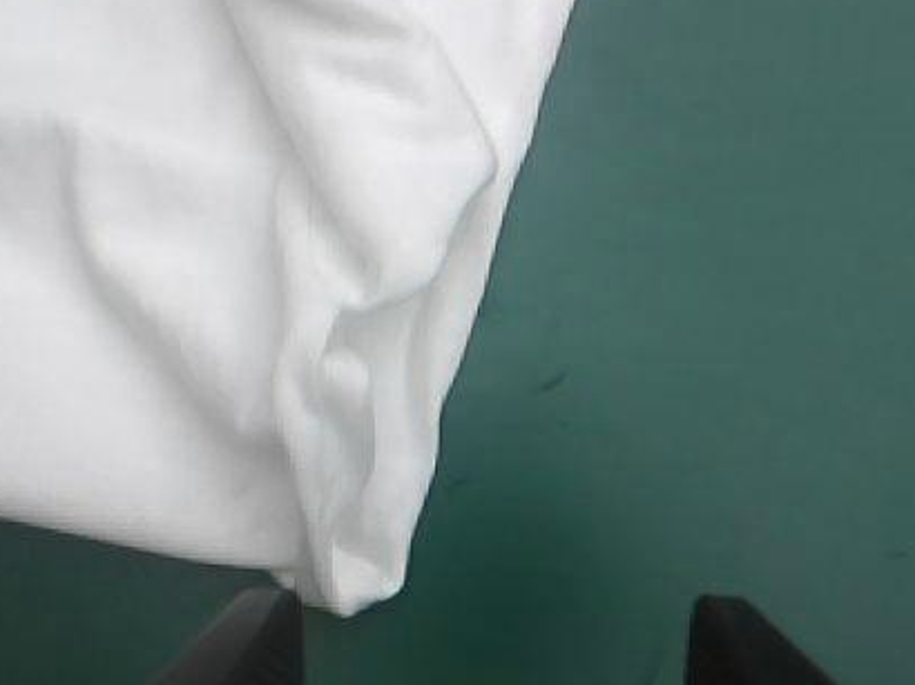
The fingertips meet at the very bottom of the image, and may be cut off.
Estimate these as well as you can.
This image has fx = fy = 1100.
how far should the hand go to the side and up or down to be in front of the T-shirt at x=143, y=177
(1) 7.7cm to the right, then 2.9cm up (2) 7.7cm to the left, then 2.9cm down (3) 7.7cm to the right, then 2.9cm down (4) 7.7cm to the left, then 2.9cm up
(4)
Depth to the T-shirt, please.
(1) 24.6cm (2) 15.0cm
(1)
